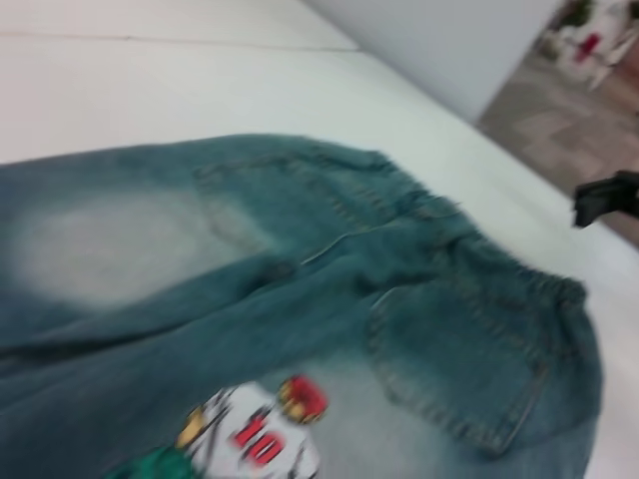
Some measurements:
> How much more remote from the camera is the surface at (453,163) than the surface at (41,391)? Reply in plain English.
48.7 centimetres more distance.
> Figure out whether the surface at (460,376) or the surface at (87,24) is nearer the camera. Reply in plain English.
The surface at (460,376) is closest.
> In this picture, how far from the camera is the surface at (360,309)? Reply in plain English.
Estimated at 36.5 centimetres.
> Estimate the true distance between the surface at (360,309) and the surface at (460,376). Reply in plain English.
It's about 7.6 centimetres.
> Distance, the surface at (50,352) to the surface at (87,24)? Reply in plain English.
It comes to 36.5 centimetres.
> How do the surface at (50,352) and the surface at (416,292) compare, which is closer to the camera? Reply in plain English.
The surface at (50,352).
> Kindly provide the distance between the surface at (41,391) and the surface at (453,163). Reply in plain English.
About 56.7 centimetres apart.
